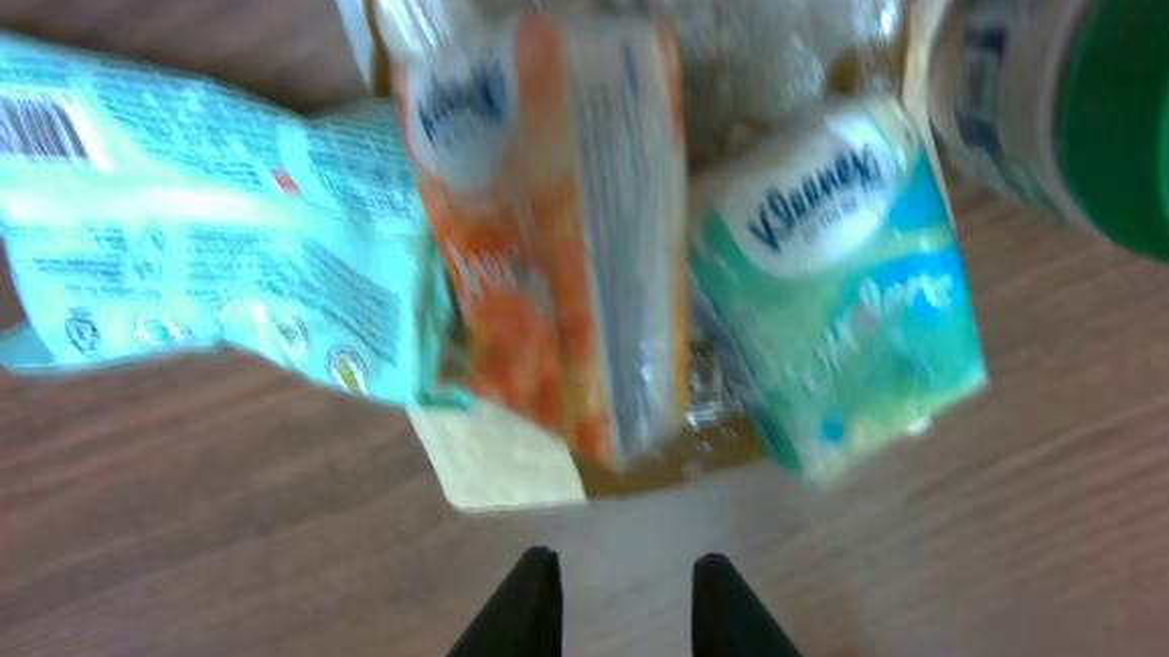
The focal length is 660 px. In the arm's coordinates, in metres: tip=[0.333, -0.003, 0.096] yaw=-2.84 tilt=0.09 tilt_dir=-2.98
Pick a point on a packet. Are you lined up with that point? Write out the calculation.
Packet: pixel (835, 307)
Going straight down, the gripper lands at: (628, 465)
Gap right in the picture ≈ 0.044 m
Gap up in the picture ≈ 0.021 m
Picture right, in the arm's axes = (cos(yaw), sin(yaw)) = (cos(-2.84), sin(-2.84)) = (-0.955, -0.297)
Picture up, in the arm's axes = (-sin(yaw), cos(yaw)) = (0.297, -0.955)
Move = gap right × picture right + gap up × picture up = 0.044 × (-0.955, -0.297) + 0.021 × (0.297, -0.955) = (-0.036, -0.033) m
New position = tip + move = (0.333, -0.003) + (-0.036, -0.033) = (0.297, -0.036) m
Distance to move = √((-0.036)² + (-0.033)²) = 0.049 m
Lined up (within 0.02 m)? 0.049 ≥ 0.02, so no
